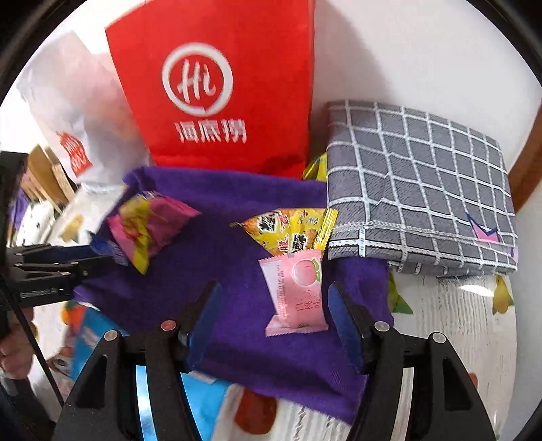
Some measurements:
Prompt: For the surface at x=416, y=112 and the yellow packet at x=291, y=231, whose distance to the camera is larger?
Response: surface at x=416, y=112

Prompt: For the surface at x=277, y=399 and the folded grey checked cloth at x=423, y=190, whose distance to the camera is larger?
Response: folded grey checked cloth at x=423, y=190

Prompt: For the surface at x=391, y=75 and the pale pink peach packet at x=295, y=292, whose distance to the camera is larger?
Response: surface at x=391, y=75

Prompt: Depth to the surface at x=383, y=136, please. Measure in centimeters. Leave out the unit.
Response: 22.7

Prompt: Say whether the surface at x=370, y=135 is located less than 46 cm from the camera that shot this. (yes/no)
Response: yes

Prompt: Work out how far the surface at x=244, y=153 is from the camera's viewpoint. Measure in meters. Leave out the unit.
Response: 0.232

